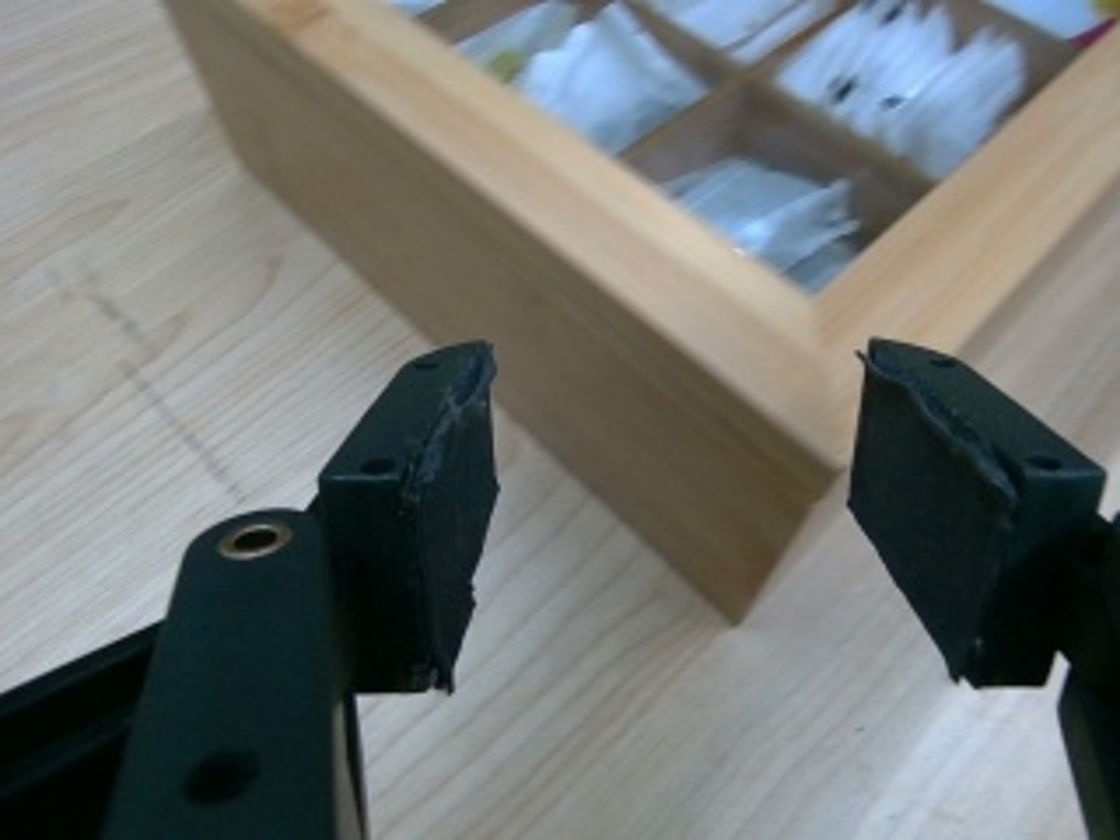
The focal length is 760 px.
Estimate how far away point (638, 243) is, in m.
0.137
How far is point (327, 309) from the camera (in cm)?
23.2
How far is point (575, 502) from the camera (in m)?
0.203
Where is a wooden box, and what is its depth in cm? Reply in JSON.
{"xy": [680, 376], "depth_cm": 13.2}
